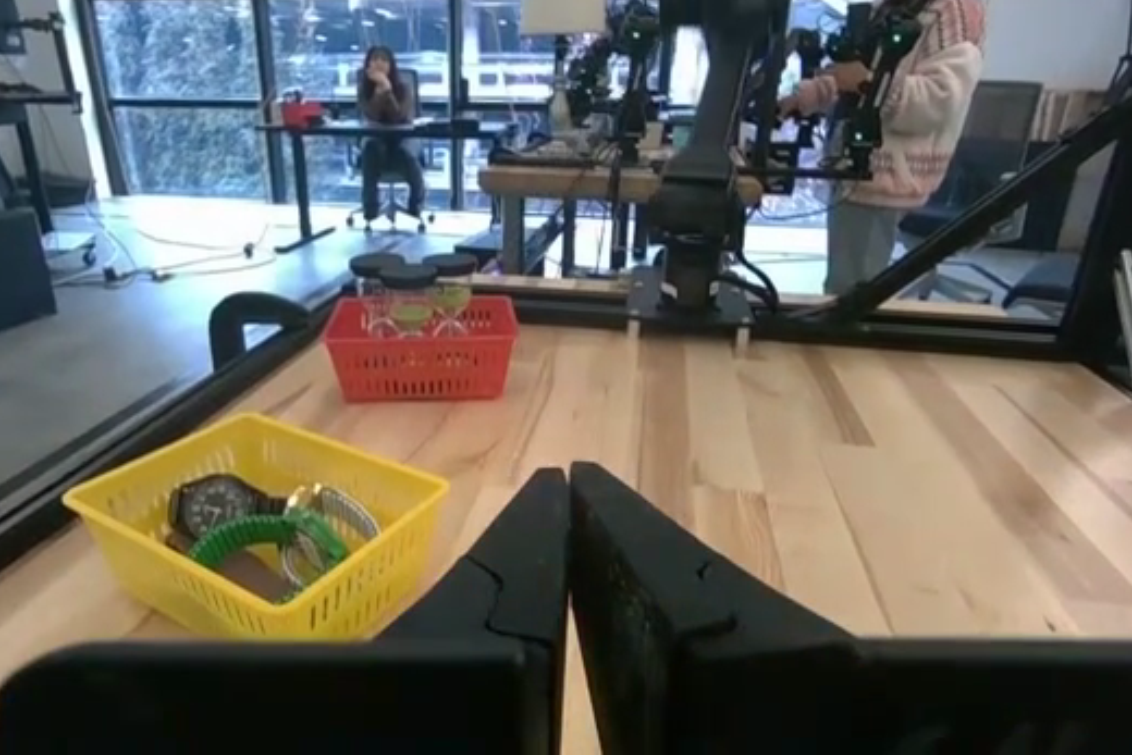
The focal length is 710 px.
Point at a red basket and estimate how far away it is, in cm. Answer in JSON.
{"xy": [423, 347], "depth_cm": 54.2}
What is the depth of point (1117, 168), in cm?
58.8
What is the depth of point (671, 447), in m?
0.50
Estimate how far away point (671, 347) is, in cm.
69.1
